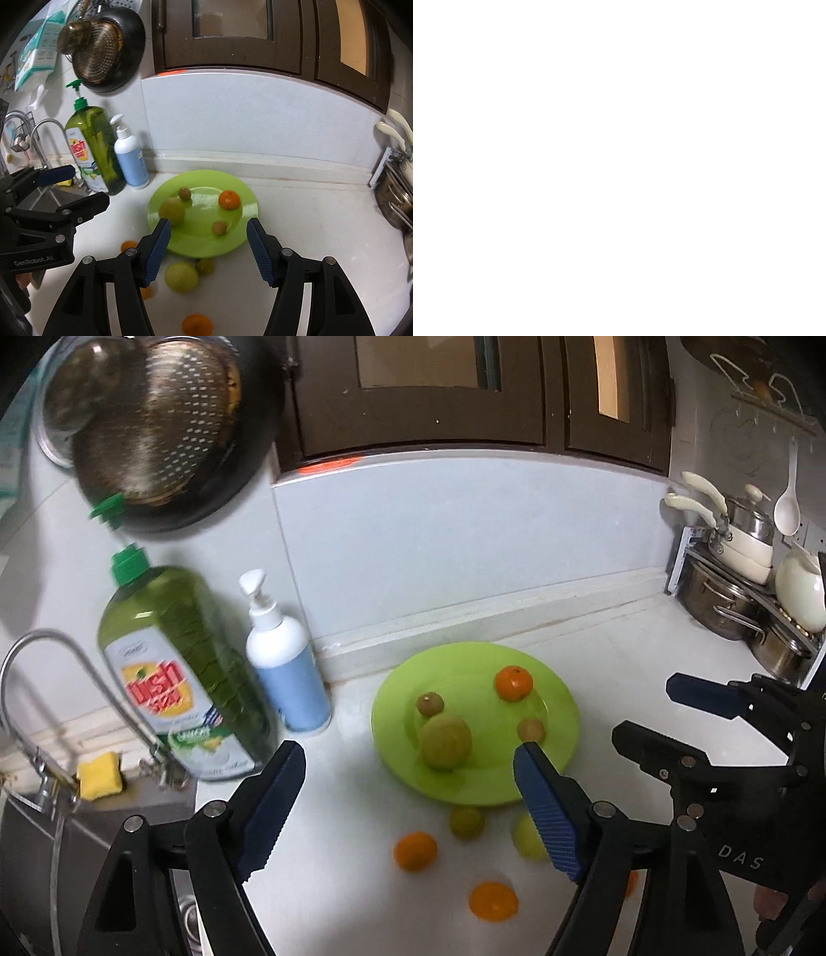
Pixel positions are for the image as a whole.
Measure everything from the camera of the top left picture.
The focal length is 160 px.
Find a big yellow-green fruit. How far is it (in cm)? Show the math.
Location: (171, 210)
Endpoints: (161, 203), (184, 217)
Apparent size = √((184 - 161)² + (217 - 203)²) = 27 px
Real size ≈ 4.7 cm
Depth = focal length · real size / apparent size = 160 · 4.7 / 27 = 27.9 cm
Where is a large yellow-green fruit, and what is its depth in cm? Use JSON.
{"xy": [181, 276], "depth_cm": 18.1}
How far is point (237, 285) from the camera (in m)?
0.20
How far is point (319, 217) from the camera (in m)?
0.29
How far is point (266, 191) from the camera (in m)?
0.36
